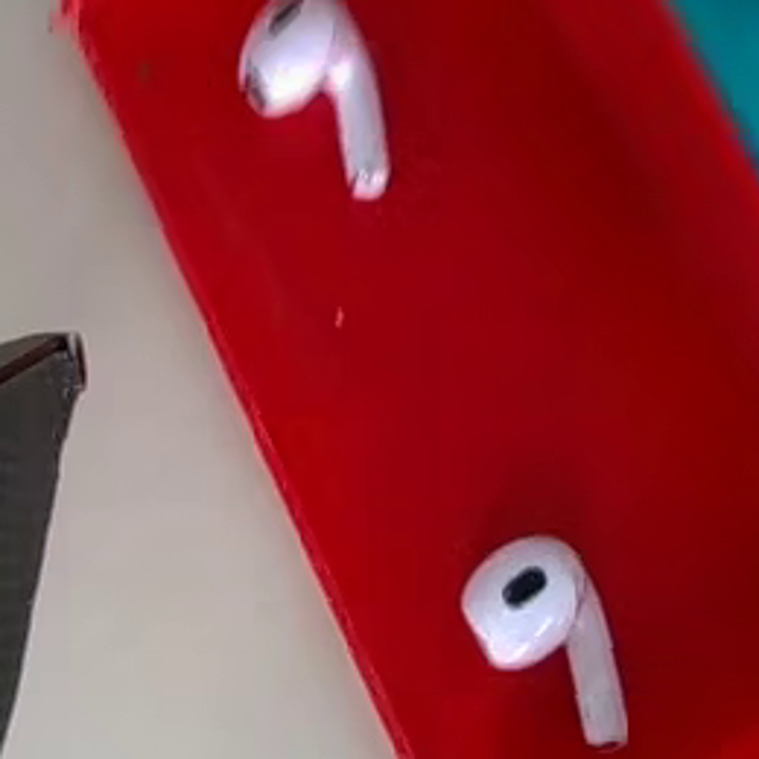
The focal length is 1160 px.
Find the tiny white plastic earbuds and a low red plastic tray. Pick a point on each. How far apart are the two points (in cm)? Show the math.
Tiny white plastic earbuds: at (328, 77), depth ≈ 19.4 cm
Low red plastic tray: at (383, 334), depth ≈ 19.6 cm
Difference in the image plane ≈ 4.4 cm
Depth difference = 19.6 − 19.4 = 0.2 cm
Straight-line distance = √(difference in the image plane² + depth difference²) = √(4.4² + 0.2²) = 4.4 cm
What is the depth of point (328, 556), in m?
0.182
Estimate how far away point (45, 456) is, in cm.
9.6
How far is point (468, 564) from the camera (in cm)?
18.5
